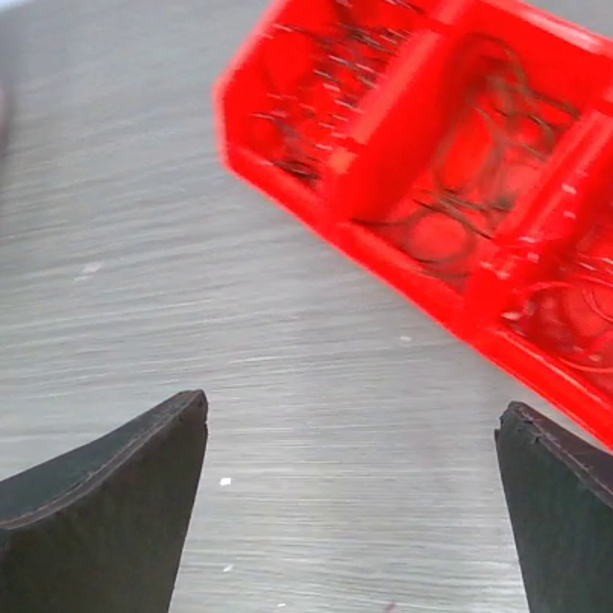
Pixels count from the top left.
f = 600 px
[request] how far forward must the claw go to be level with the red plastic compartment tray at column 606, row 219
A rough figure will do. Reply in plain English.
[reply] Only counting the approach direction, the red plastic compartment tray at column 606, row 219 is forward of the fingertip plane by 21cm.
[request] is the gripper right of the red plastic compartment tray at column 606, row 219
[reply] no
